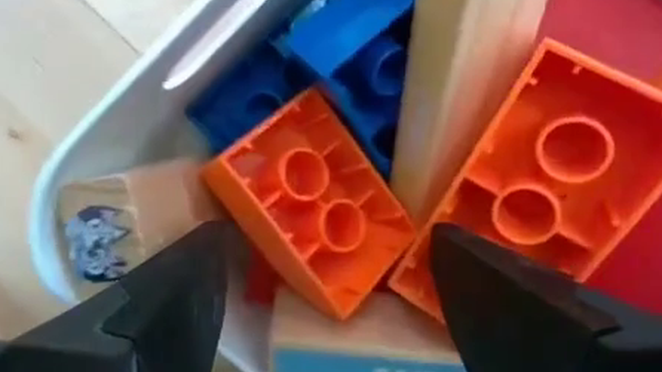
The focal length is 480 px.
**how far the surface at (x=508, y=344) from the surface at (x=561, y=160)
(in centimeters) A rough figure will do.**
4cm

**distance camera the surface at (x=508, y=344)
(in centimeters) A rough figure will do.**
8cm

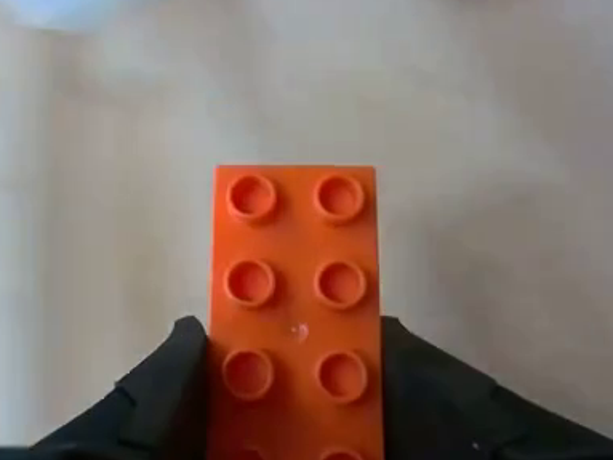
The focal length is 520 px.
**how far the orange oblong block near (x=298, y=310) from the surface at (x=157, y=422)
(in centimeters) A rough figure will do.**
4cm

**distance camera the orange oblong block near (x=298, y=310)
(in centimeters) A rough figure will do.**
9cm

